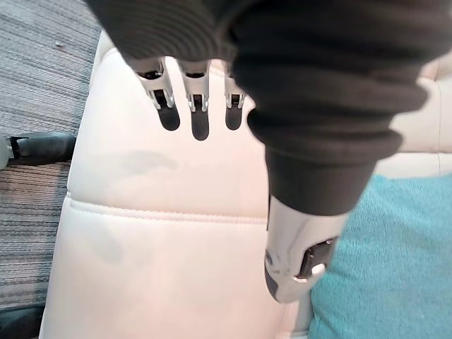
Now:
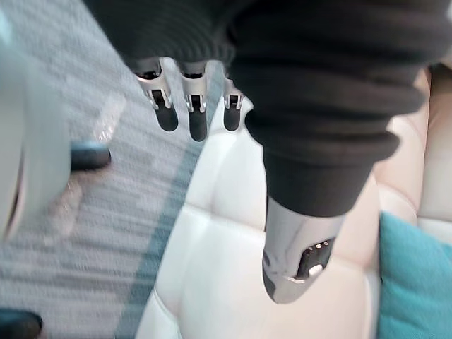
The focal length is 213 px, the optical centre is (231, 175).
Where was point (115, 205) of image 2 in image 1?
out of view
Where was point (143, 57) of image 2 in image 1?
on the gripper
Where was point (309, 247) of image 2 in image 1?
on the gripper
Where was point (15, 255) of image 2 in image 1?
out of view
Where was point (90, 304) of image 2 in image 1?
out of view
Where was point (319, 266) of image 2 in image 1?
on the gripper
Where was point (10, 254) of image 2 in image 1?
out of view
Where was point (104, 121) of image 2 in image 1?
out of view
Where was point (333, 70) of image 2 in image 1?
on the gripper
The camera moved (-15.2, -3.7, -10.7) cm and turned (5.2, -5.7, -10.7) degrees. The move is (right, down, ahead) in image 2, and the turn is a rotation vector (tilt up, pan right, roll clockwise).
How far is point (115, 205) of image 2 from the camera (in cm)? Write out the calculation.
Same point in image 1: out of view, so can't triangulate
Estimated depth ≈ 55.3 cm
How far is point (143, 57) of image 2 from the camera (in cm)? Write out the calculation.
Same point in image 1: it moves with the camera, so can't triangulate
Estimated depth ≈ 7.5 cm
